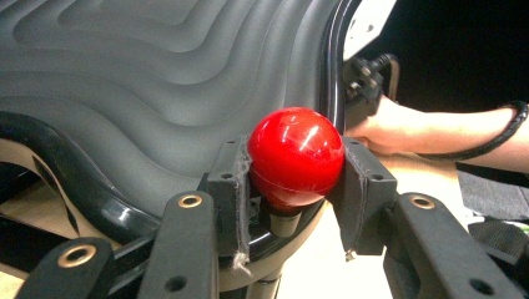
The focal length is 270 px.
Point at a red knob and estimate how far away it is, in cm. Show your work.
Pixel: (296, 155)
Endpoints: (273, 112), (317, 201)
Size in the image = √((317 − 273)² + (201 − 112)²) = 99 px
Real size ≈ 3.3 cm
Distance = focal length × real size / size in the image = 270 × 3.3 / 99 = 9.0 cm
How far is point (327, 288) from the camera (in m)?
0.200
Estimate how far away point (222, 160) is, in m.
0.089
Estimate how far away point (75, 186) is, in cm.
11.1
